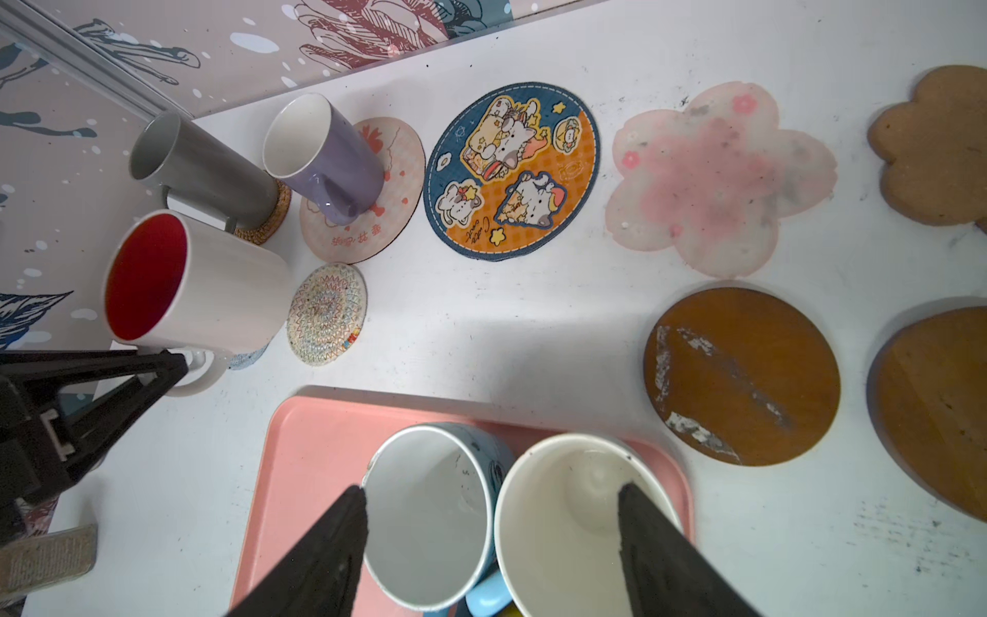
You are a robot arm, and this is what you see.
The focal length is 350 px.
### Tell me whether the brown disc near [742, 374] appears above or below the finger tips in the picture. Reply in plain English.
In the picture, the brown disc near [742, 374] is above the finger tips.

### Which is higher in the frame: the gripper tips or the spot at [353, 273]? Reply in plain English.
In the frame, the spot at [353, 273] appears higher than the gripper tips.

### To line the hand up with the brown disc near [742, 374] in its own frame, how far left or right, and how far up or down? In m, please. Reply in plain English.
To line the gripper up with the brown disc near [742, 374] in its own frame, it should move 0.164 metres right and 0.052 metres down.

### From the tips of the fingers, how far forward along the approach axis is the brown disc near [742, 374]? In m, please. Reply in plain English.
The gripper's remaining advance to be level with the brown disc near [742, 374] is 0.124 metres.

